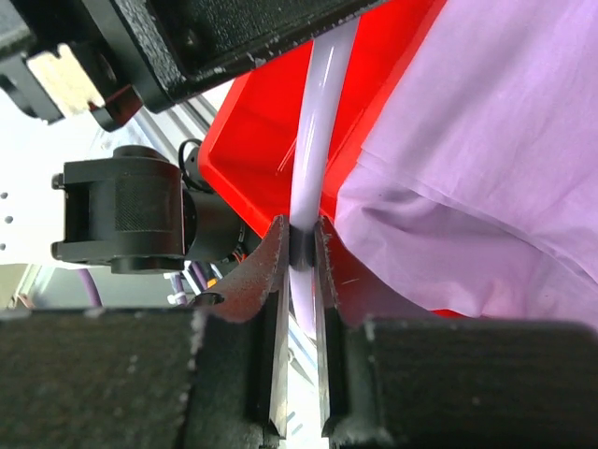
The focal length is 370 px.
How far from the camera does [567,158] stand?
0.184 m

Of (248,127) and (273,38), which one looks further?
(248,127)

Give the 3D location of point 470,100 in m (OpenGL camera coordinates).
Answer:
(0.095, 0.065, -0.206)

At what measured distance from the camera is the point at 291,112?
308 mm

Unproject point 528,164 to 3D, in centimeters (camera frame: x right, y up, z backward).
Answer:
(12.1, 2.8, -19.5)

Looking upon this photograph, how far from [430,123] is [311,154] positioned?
129 millimetres

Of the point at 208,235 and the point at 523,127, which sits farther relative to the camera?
the point at 208,235

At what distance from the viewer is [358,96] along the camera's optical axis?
0.307 meters

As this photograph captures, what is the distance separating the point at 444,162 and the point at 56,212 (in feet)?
0.824

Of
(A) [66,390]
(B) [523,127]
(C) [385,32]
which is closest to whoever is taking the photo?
(A) [66,390]

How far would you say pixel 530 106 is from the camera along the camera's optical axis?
0.191 m

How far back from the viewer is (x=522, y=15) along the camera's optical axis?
18.8cm

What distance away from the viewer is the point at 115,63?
0.259ft

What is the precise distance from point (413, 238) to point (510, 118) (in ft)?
0.270

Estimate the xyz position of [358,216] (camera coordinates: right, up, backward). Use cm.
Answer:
(3.4, 0.0, -22.5)

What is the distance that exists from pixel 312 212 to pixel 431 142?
125mm

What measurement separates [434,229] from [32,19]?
0.201 meters

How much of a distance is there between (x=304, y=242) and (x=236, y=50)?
0.065m

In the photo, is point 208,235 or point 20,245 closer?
point 20,245

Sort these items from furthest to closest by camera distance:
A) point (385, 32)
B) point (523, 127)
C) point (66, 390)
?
point (385, 32) > point (523, 127) > point (66, 390)

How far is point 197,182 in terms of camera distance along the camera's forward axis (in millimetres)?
404

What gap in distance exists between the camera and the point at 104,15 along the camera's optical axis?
0.075 m

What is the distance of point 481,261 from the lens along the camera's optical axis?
0.687 feet
